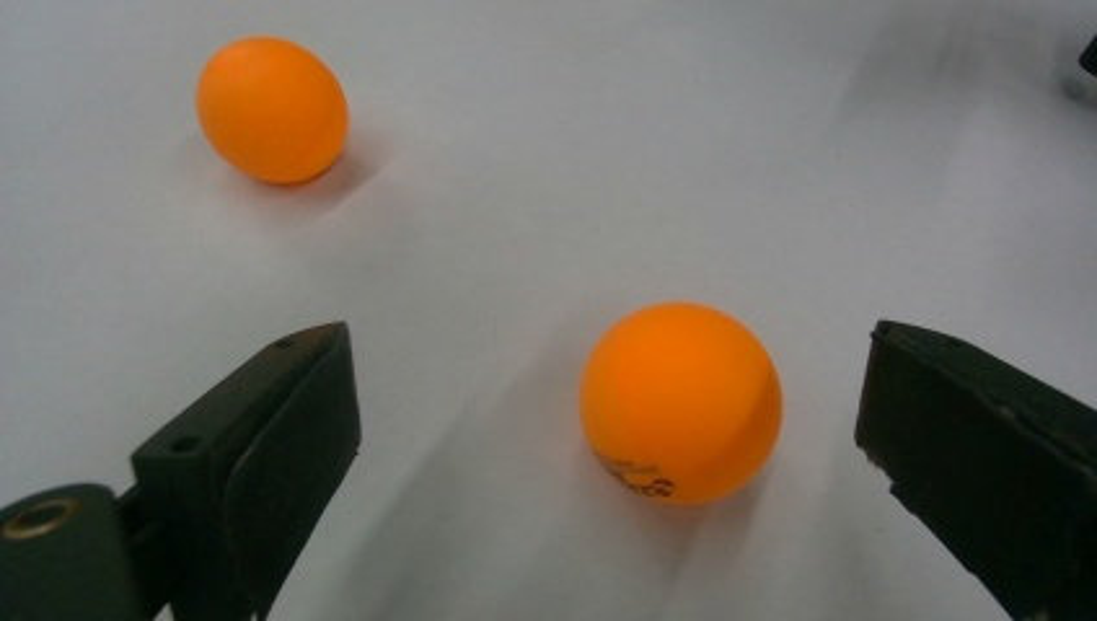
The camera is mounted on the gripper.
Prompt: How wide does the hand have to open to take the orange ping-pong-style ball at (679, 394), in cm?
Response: 3.7 cm

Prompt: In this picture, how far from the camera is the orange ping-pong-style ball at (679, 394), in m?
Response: 0.098 m

